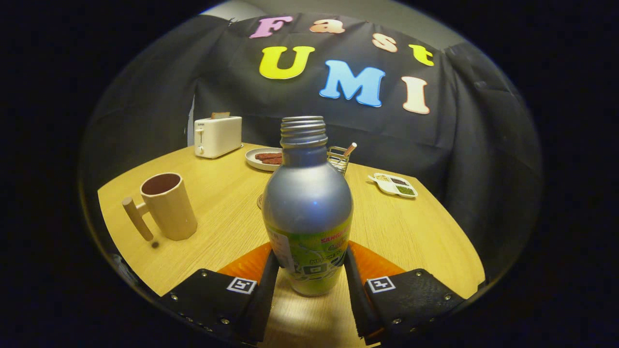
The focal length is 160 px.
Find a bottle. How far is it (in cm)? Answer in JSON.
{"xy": [307, 208], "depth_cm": 8.2}
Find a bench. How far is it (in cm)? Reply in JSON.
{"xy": [410, 227], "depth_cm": 28.7}
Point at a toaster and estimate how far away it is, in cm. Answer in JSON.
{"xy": [217, 136], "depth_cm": 50.3}
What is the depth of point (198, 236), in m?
0.203
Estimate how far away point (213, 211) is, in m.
0.270
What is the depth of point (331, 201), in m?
0.086
